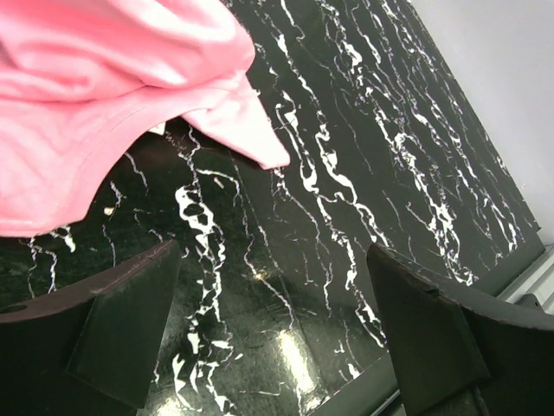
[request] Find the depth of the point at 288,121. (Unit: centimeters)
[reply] About 36.2 cm
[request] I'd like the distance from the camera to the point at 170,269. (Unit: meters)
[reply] About 0.135 m
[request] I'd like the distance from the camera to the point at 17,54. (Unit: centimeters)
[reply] About 20.2 cm
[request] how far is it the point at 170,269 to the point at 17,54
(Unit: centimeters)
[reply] About 17.7 cm
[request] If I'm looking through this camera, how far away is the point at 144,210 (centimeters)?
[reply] About 25.3 cm
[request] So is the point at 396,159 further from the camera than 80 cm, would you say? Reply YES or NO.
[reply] NO
